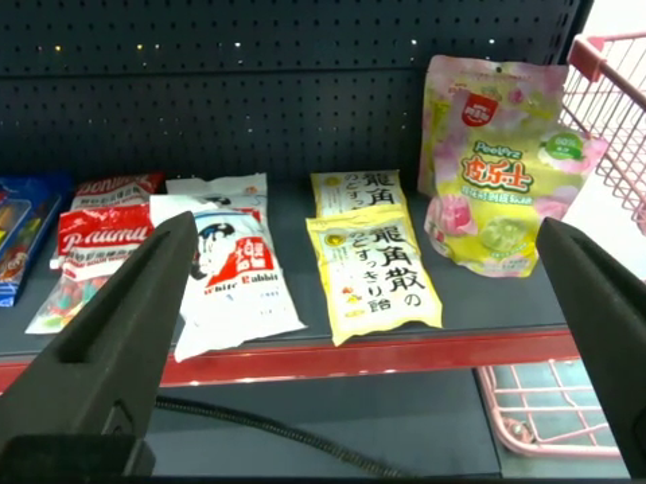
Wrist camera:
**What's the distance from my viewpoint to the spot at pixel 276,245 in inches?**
About 22.0 in.

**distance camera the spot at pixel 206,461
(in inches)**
It's roughly 28.5 in from the lens.

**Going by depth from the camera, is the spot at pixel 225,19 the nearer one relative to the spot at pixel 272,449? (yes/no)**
yes

